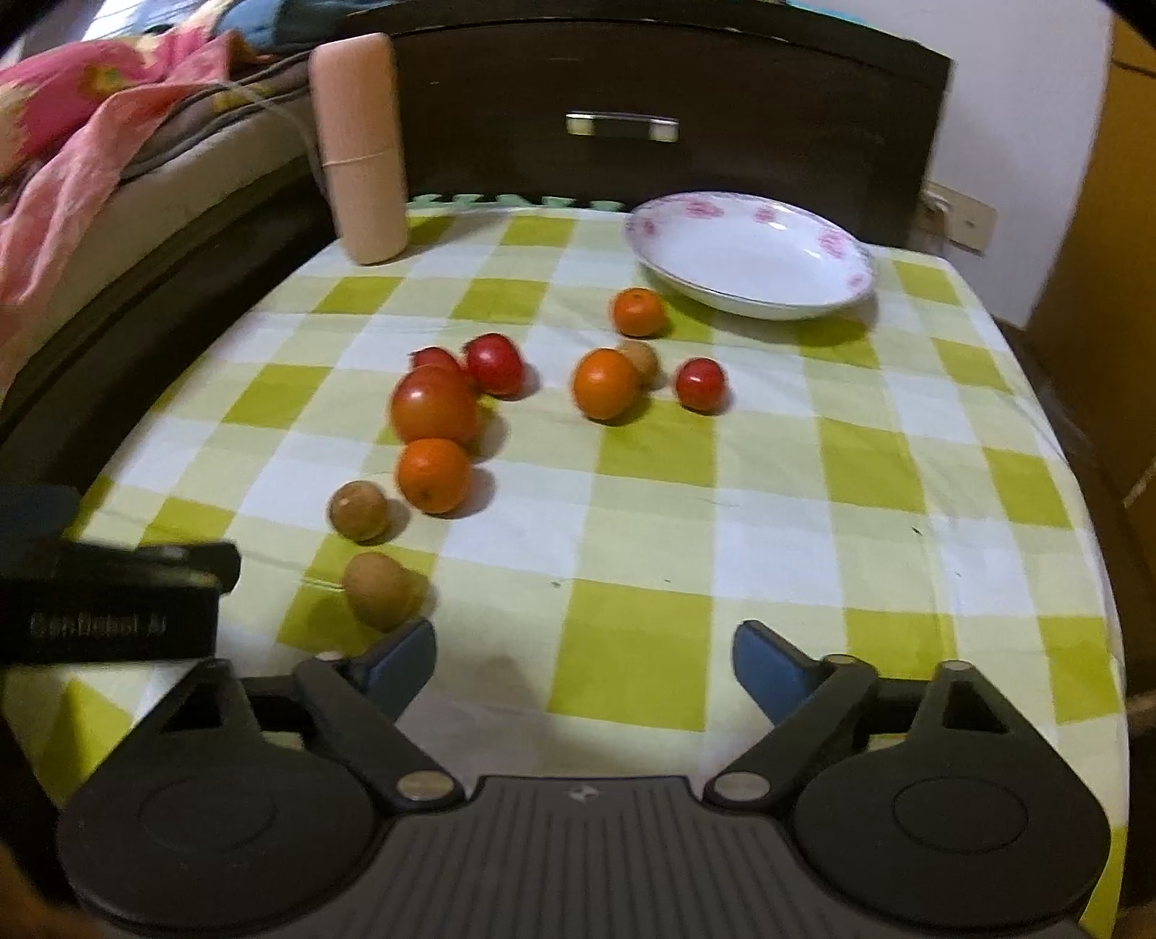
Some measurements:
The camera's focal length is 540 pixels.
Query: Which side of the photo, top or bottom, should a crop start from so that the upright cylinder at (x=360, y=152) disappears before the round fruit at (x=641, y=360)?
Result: top
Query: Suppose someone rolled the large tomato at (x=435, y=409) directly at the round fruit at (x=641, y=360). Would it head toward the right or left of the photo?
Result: right
